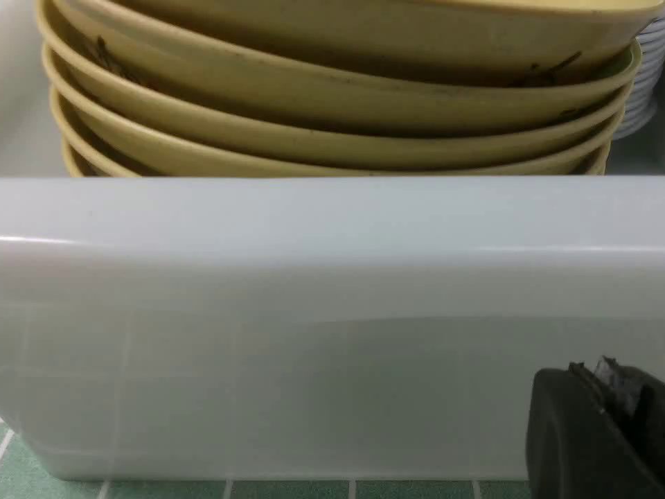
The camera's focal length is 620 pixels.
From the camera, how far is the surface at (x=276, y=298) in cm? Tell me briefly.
It's about 11.4cm away.
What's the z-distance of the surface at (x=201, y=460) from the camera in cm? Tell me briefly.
About 22.5cm.
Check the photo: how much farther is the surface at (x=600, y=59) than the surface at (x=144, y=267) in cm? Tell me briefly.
It's 5.6cm deeper.
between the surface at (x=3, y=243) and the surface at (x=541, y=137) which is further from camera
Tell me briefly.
That would be the surface at (x=541, y=137).
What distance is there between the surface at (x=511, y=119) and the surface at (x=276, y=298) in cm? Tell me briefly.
That's roughly 8.4cm.
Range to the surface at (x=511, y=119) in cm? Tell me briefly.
Its depth is about 16.1cm.
